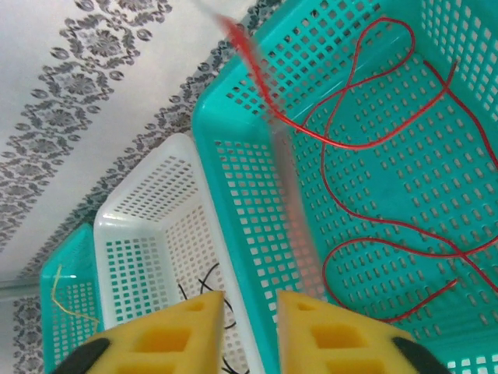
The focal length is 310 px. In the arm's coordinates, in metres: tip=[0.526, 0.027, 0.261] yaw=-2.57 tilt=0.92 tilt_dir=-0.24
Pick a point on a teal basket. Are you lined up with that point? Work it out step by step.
Teal basket: pixel (429, 178)
Going straight down, the gripper lands at: (428, 262)
Offset right in the picture ≈ 0.007 m
Offset up in the picture ≈ 0.075 m
Picture right, in the arm's axes = (cos(yaw), sin(yaw)) = (cos(-2.57), sin(-2.57)) = (-0.841, -0.541)
Picture up, in the arm's axes = (-sin(yaw), cos(yaw)) = (0.541, -0.841)
Move = offset right × picture right + offset up × picture up = 0.007 × (-0.841, -0.541) + 0.075 × (0.541, -0.841) = (0.035, -0.067) m
New position = tip + move = (0.526, 0.027) + (0.035, -0.067) = (0.561, -0.040) m
Distance to move = √(0.035² + (-0.067)²) = 0.076 m
Lined up (within 0.02 m)? 0.076 ≥ 0.02, so no
